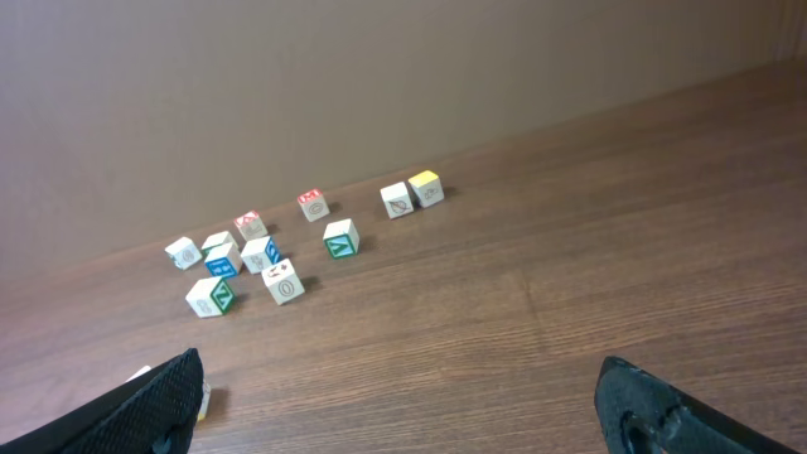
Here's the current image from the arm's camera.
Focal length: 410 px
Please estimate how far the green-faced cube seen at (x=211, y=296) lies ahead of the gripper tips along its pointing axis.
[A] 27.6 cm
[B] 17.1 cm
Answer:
[A] 27.6 cm
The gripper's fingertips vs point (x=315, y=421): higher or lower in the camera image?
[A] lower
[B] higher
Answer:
[B] higher
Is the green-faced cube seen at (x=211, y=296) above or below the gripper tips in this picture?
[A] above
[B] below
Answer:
[A] above
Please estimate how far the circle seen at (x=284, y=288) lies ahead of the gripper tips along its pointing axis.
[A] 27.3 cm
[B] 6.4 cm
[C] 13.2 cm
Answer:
[A] 27.3 cm
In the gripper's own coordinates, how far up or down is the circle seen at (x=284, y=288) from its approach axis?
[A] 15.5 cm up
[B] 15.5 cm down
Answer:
[B] 15.5 cm down
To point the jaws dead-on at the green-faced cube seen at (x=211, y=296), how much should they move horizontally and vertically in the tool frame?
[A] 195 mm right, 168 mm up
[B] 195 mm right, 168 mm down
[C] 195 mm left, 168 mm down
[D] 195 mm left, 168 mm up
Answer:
[C] 195 mm left, 168 mm down
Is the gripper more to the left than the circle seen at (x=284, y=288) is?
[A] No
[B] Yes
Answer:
[A] No
